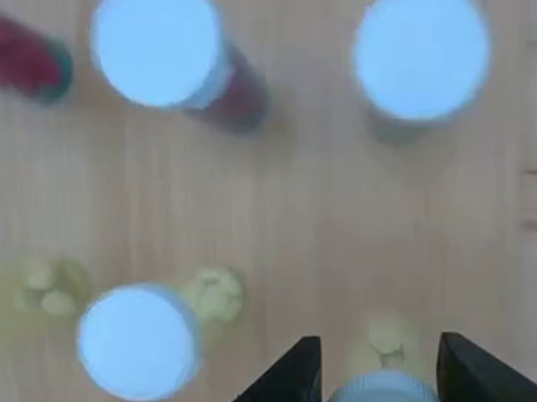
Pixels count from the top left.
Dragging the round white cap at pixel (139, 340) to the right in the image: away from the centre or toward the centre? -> Toward the centre
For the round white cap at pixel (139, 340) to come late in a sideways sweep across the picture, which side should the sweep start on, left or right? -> Right
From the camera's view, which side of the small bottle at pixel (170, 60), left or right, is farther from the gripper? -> Left
